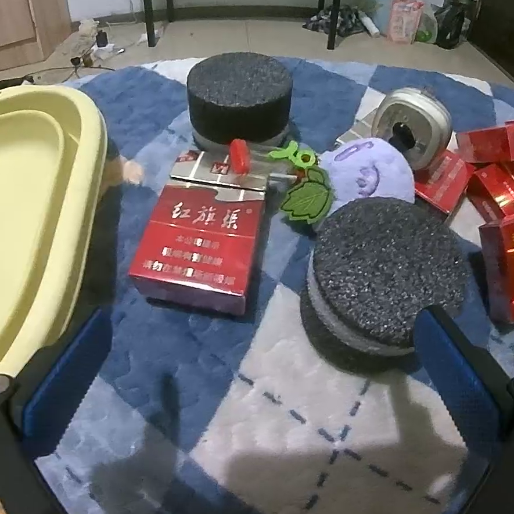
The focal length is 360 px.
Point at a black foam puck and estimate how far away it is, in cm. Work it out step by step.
Position in the image: (237, 92)
Edges: (188, 99), (291, 96)
Span in pixels = √((291 - 188)² + (99 - 96)²) = 103 px
Real span ≈ 6.1 cm
Distance from the camera = focal length × real span / span in pixels = 360 × 6.1 / 103 = 21.3 cm
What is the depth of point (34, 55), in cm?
134.8
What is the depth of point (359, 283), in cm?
12.5
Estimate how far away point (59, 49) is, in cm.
145.1
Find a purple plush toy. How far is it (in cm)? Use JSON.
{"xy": [366, 168], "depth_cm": 18.0}
